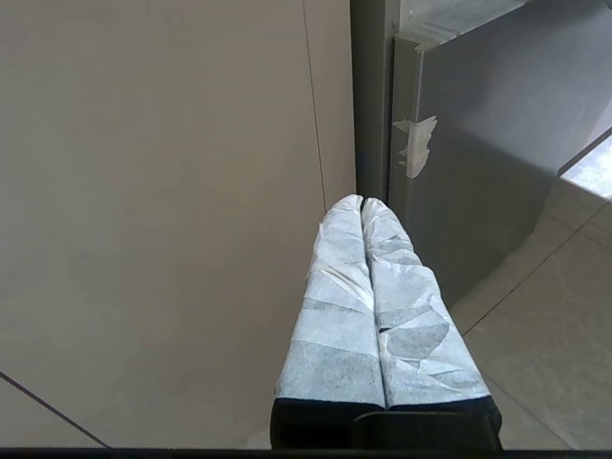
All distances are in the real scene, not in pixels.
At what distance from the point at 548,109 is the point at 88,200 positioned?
895mm

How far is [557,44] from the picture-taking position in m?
0.732

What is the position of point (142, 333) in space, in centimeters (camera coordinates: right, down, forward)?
(-23.5, 15.0, 60.7)

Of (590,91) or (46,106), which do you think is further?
(590,91)

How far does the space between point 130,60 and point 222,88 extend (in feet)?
0.343

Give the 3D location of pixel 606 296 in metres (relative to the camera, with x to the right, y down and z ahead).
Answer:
(0.890, 0.199, 1.173)

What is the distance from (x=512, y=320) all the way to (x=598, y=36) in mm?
739

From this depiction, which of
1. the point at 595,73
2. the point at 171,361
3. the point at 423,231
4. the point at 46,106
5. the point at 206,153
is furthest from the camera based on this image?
the point at 595,73

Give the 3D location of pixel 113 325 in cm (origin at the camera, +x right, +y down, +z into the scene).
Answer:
(-25.9, 12.9, 56.7)

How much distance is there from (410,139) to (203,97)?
31.2 centimetres

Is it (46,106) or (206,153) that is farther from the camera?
(206,153)

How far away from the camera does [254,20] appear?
1.479ft

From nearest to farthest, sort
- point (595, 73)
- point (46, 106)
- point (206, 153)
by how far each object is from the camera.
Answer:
point (46, 106) → point (206, 153) → point (595, 73)

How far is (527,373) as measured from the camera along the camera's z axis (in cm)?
106.0

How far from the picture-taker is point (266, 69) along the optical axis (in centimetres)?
49.6

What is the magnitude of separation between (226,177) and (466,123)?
0.409m

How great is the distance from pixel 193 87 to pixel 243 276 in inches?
12.72

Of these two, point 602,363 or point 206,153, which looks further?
point 602,363

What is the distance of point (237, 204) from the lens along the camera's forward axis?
1.921 ft

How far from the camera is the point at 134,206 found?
1.605 feet

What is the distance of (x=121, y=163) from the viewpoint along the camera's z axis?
45.0 cm

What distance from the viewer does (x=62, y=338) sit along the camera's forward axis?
528 mm

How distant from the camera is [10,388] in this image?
0.522 m
